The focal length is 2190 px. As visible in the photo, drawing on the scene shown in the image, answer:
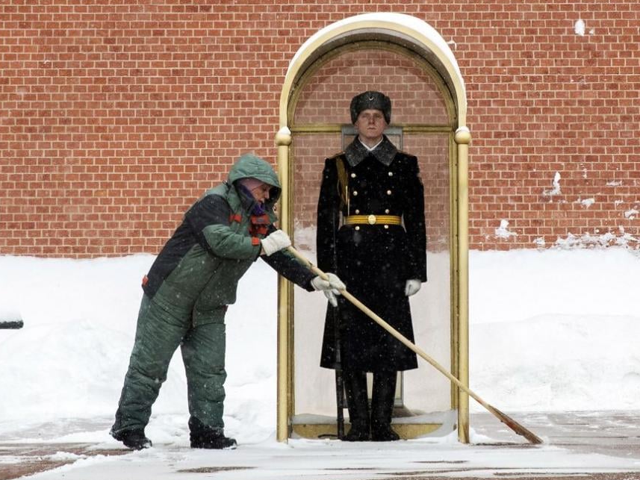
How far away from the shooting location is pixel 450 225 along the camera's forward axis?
1185 centimetres

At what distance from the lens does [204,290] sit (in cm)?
1078

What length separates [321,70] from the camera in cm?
1197

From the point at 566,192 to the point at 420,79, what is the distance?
729 centimetres

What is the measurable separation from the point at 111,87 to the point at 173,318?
8.73m

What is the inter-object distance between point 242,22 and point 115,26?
1.12m

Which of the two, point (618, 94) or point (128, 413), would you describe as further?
point (618, 94)

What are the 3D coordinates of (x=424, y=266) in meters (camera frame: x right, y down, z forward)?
(0.55, 0.14, 11.43)

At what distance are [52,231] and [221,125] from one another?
1.75 meters

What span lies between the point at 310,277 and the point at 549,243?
856 cm

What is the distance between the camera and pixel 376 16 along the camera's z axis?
11.5m

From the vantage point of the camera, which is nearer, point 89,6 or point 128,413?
point 128,413

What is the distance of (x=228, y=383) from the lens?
54.3 ft

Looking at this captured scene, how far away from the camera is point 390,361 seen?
11326mm

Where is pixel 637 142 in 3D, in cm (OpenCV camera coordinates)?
(279, -85, 1924)

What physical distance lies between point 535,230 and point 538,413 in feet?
16.3

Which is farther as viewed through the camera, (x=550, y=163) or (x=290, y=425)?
(x=550, y=163)

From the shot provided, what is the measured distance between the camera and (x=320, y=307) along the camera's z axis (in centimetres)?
1182

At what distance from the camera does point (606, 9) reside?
63.6 feet

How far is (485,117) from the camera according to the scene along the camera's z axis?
19.2 meters

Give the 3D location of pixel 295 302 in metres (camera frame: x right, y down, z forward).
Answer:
(-0.13, 0.34, 11.84)
